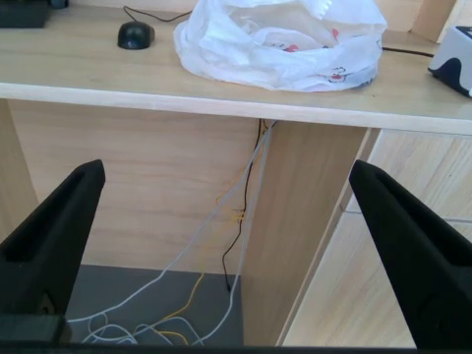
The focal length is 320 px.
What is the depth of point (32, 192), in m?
1.11
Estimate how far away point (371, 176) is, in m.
0.12
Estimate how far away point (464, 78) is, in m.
0.44
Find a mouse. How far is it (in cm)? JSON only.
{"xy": [135, 38], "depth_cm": 51.8}
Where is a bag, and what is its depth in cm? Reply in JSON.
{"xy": [266, 55], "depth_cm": 35.4}
